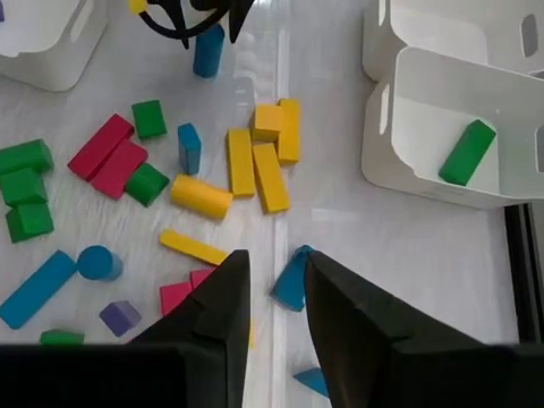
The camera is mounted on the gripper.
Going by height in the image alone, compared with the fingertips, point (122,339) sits lower.
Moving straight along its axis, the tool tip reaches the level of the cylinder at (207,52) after 332 millimetres.
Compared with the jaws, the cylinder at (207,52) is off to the left.
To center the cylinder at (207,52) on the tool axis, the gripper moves 44 millimetres left and 68 millimetres up.
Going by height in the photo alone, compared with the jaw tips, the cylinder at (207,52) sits higher.
